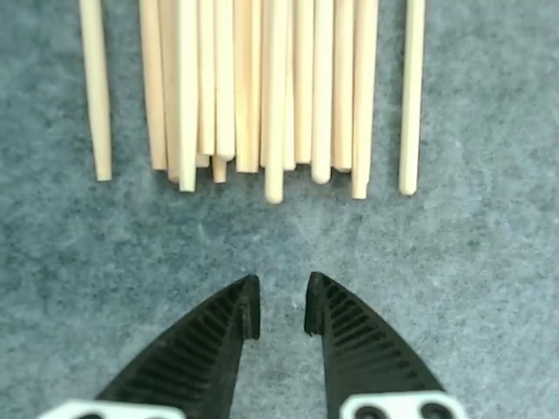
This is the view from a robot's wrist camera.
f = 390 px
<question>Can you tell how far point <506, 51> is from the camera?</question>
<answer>136 mm</answer>
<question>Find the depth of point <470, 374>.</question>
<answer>140 mm</answer>
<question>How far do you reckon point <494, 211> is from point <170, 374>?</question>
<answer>116 mm</answer>
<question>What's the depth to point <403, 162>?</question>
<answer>130 mm</answer>
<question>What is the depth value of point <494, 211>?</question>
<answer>138 mm</answer>
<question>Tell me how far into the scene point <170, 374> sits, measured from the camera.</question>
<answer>84 mm</answer>
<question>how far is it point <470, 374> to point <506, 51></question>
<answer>114 mm</answer>
